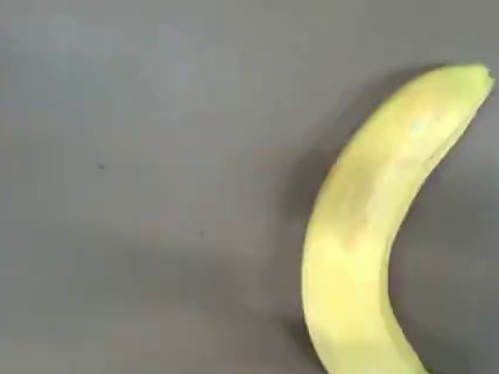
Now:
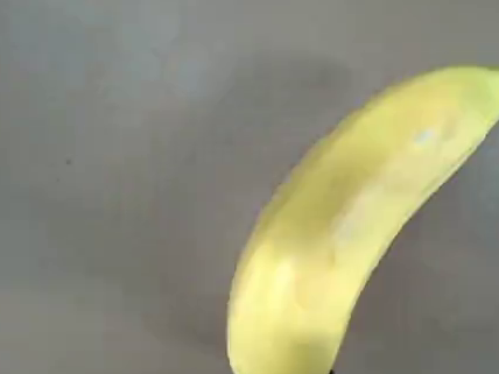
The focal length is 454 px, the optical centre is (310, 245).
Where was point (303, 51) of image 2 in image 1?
[369, 23]
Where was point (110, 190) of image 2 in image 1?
[154, 208]
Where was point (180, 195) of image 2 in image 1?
[235, 205]
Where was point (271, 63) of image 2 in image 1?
[332, 40]
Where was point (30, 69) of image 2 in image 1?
[54, 75]
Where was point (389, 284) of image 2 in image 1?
[485, 287]
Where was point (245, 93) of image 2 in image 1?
[304, 79]
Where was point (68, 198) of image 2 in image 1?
[106, 222]
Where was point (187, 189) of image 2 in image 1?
[243, 198]
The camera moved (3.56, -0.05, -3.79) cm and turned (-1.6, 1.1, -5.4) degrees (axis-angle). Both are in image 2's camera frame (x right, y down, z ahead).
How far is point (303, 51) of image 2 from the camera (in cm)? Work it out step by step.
Same point in image 1: (369, 23)
Lens distortion: small
Corrected for the turn = (369, 23) rotated by (1.6, -1.1, 5.4) degrees = (382, 14)
Parallax in x = 382 - 303 = 79 px
Pixels from centre = 382 - 310 = 72 px
Depth = (focal length * move right - pixels from centre * move ahead) / parallax = (454 * 3.56 - 72 * (-3.79)) / 79 = (1616.24 - (-272.88)) / 79 = 1889.12 / 79 = 23.9 cm
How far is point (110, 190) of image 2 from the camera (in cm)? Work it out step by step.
Same point in image 1: (154, 208)
Lens distortion: small
Corrected for the turn = (154, 208) rotated by (1.6, -1.1, 5.4) degrees = (149, 180)
Parallax in x = 149 - 110 = 39 px
Pixels from centre = 149 - 310 = -161 px
Depth = (focal length * move right - pixels from centre * move ahead) / parallax = (454 * 3.56 - (-161) * (-3.79)) / 39 = (1616.24 - 610.19) / 39 = 1006.05 / 39 = 25.8 cm
